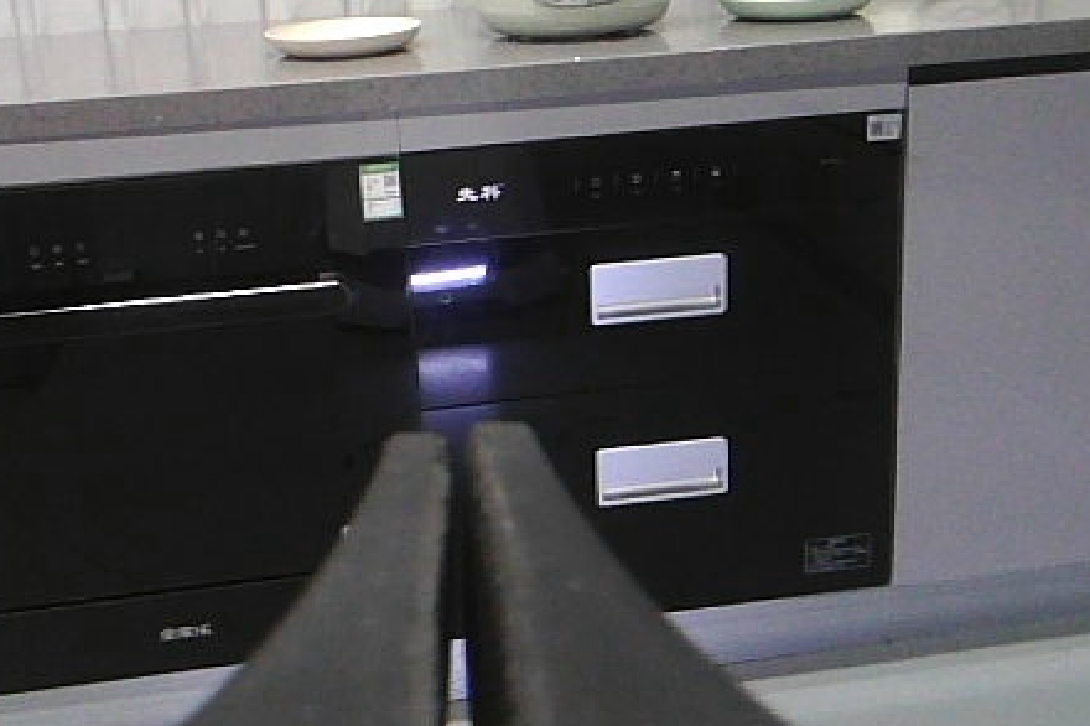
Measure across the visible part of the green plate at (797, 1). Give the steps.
Physical size ≈ 17.7 cm
Endpoints: (719, 1), (868, 1)
Size in the image = 868 - 719 = 149 px
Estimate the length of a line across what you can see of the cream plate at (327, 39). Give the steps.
Physical size ≈ 17.8 cm
Endpoints: (266, 39), (414, 39)
Size in the image = 414 - 266 = 148 px
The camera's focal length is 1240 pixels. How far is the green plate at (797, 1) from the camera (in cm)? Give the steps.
Distance from the camera = focal length * physical size / size in the image = 1240 * 17.7 / 149 = 147.3 cm
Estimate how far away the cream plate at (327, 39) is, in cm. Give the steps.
Distance from the camera = focal length * physical size / size in the image = 1240 * 17.8 / 148 = 149.1 cm
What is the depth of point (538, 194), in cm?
140.1
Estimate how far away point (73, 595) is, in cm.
145.6
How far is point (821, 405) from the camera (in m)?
1.52
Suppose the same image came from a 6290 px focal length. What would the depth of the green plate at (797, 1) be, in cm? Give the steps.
Distance from the camera = focal length * physical size / size in the image = 6290 * 17.7 / 149 = 747.2 cm
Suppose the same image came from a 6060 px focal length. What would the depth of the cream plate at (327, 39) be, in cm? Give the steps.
Distance from the camera = focal length * physical size / size in the image = 6060 * 17.8 / 148 = 728.8 cm
